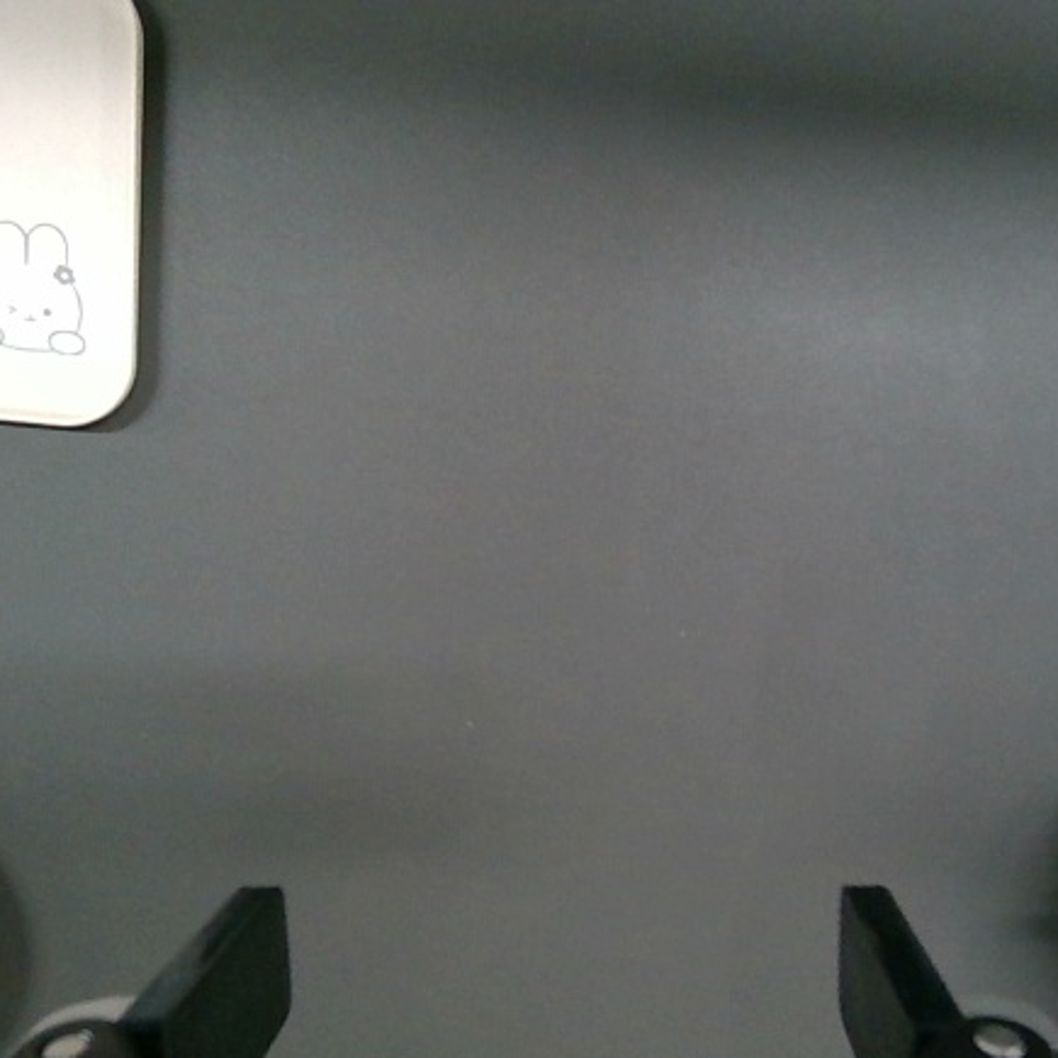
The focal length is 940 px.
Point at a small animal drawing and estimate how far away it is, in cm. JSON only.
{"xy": [25, 297], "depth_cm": 47.2}
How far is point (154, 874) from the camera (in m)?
0.525
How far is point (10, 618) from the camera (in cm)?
49.9
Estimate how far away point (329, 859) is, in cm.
52.8
